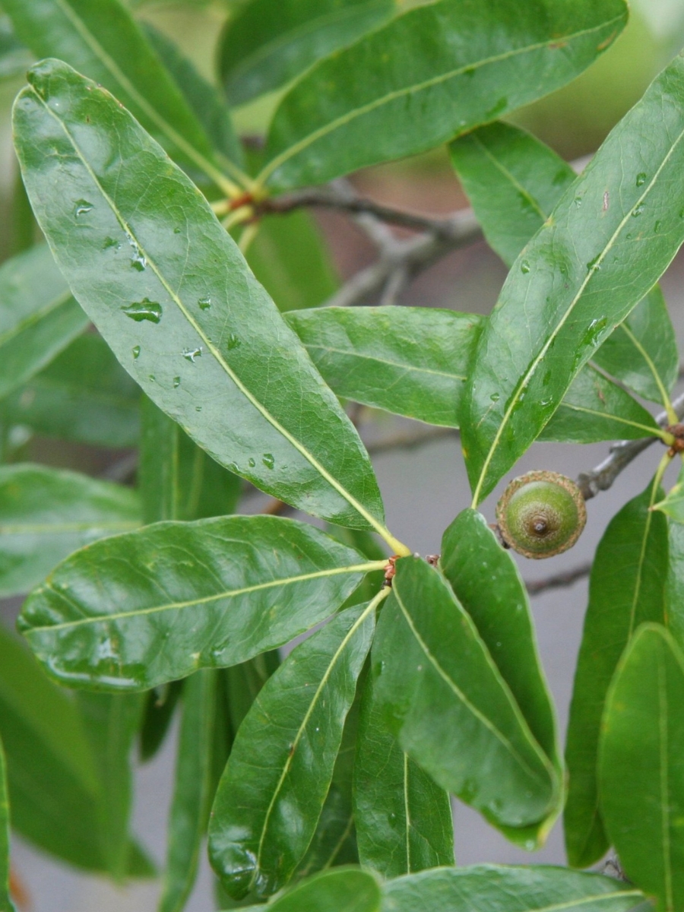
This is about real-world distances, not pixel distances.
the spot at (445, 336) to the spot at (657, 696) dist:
3 inches
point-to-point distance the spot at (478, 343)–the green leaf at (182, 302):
2 inches
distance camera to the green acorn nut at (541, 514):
8 inches
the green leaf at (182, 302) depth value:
8 inches
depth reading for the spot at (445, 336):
9 inches
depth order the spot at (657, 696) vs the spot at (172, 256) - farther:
the spot at (172, 256)
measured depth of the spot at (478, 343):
9 inches
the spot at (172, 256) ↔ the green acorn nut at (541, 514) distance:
3 inches
